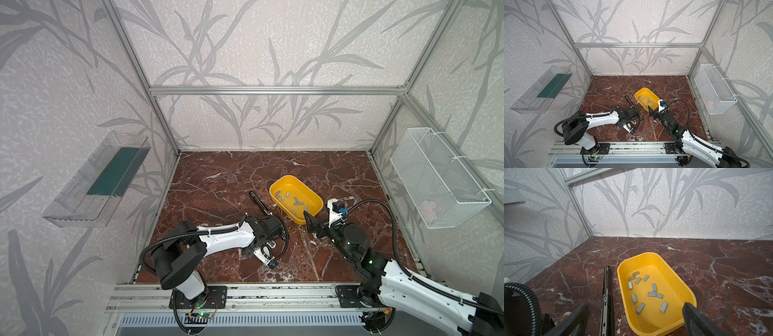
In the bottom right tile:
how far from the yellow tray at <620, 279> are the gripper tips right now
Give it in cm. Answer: ~21.9 centimeters
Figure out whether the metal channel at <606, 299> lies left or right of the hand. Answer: left
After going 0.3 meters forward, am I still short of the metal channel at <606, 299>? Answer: no
